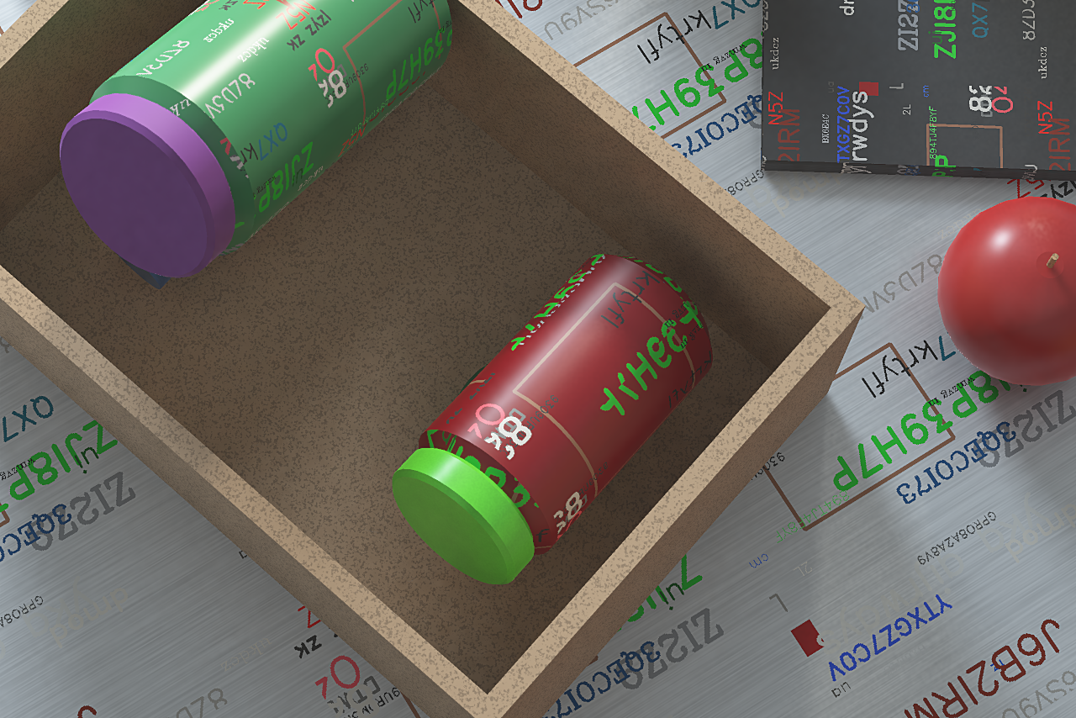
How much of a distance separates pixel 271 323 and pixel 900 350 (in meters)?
0.251

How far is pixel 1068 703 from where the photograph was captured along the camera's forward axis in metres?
1.026

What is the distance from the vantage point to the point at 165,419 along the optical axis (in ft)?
3.050

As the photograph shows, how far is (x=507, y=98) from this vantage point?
40.37 inches

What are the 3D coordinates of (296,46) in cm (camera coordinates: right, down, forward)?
(-8.3, -10.7, 91.8)

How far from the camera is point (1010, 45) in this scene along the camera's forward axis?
1088 mm

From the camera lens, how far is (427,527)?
0.974m

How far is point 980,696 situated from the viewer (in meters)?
1.026

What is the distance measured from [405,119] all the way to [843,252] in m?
0.185

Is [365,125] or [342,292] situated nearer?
[365,125]

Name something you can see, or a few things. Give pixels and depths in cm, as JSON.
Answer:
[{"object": "jar", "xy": [239, 119], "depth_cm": 89.4}]

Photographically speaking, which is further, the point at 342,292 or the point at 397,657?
the point at 342,292

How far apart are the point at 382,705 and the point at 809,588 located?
0.171 meters

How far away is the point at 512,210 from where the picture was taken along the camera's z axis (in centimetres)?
107.5

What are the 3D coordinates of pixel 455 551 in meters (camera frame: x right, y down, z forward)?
(-0.030, 0.070, 0.973)

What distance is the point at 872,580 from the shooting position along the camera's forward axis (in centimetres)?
103.8

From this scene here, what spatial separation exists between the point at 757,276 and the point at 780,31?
0.510 feet
